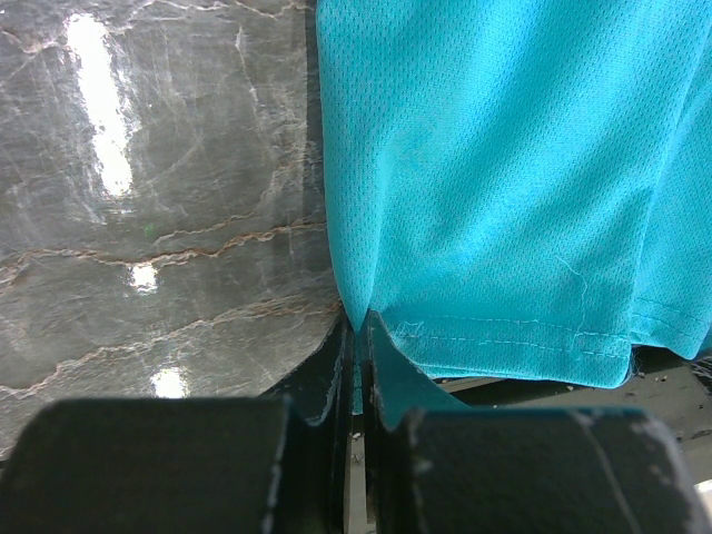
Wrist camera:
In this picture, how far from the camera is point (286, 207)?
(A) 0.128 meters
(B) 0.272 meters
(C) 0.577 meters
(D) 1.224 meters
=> A
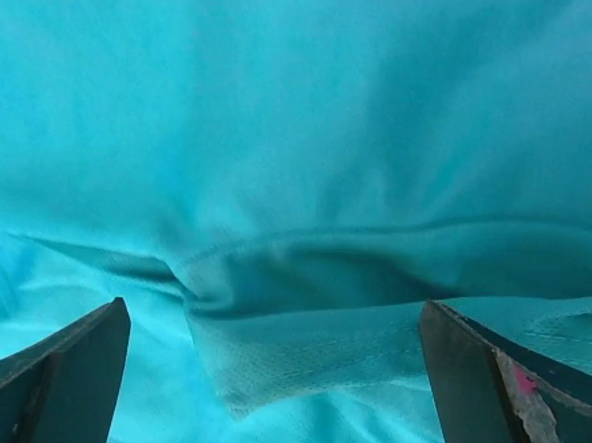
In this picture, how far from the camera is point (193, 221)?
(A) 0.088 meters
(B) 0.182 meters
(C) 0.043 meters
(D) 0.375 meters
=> B
